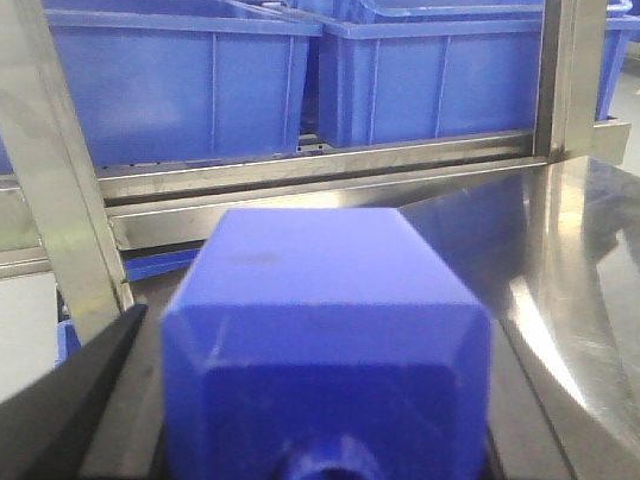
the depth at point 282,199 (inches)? 26in
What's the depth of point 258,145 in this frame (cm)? 75cm
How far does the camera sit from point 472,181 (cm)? 75cm
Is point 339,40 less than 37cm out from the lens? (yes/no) No
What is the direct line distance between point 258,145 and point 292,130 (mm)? 50mm
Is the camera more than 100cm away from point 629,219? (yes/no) No
